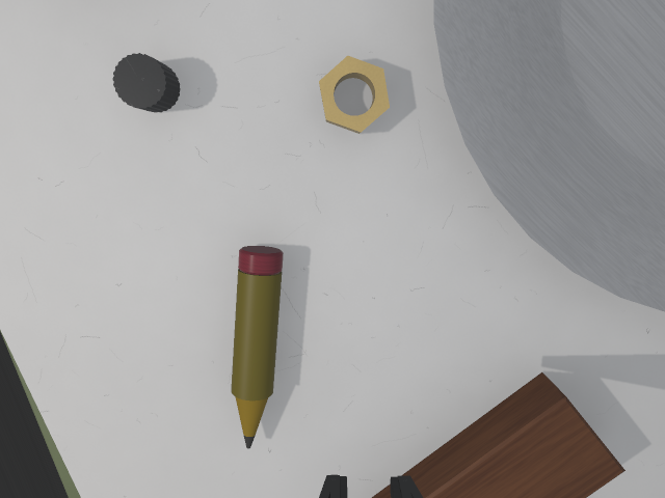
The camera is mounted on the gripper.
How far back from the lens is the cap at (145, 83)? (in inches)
7.6
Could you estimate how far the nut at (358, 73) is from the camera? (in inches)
7.8
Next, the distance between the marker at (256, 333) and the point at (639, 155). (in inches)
7.0
